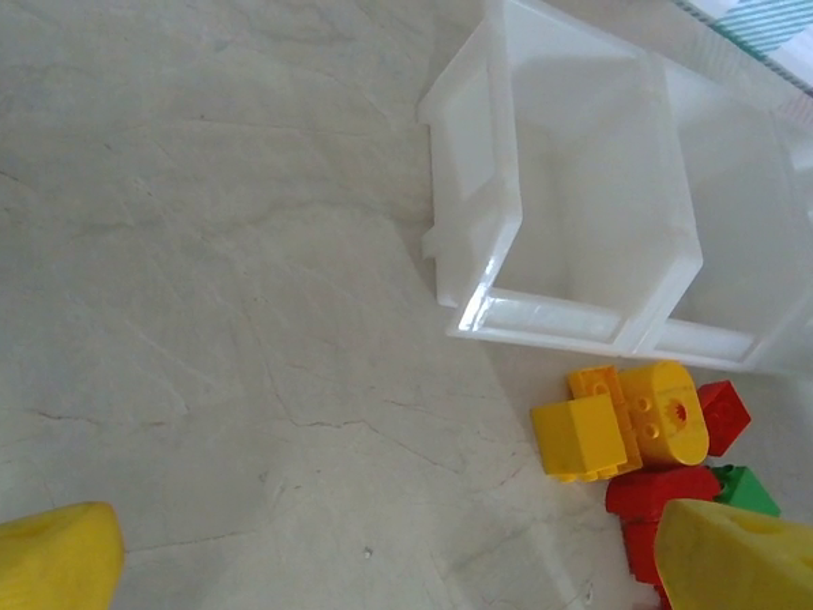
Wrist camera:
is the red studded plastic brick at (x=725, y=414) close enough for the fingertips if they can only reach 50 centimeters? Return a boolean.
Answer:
true
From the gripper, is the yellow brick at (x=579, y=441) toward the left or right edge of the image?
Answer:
right
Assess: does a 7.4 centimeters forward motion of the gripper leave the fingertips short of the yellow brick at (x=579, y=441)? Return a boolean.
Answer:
true
